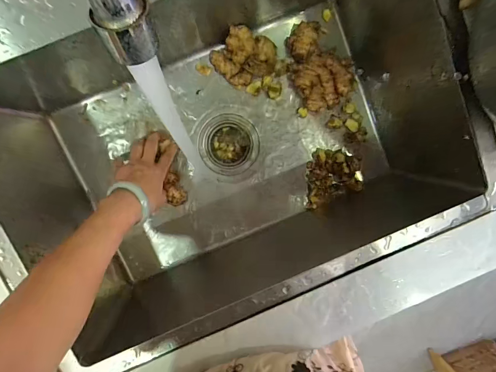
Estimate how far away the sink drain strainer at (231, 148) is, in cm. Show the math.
Opposite edges: (195, 143), (260, 143)
Actual span ≈ 12.1 cm
Apparent span = 260 - 195 = 65 px
Focal length ≈ 310 px
Depth = focal length · actual span / apparent span = 310 · 12.1 / 65 = 57.7 cm
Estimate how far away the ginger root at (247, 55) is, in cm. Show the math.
Opposite edges: (227, 35), (274, 72)
Actual span ≈ 10.0 cm
Apparent span = √((274 - 227)² + (72 - 35)²) = 60 px
Depth = focal length · actual span / apparent span = 310 · 10.0 / 60 = 51.7 cm
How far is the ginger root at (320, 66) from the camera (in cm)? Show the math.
Opposite edges: (316, 21), (316, 112)
Actual span ≈ 15.8 cm
Apparent span = 112 - 21 = 91 px
Depth = focal length · actual span / apparent span = 310 · 15.8 / 91 = 53.8 cm
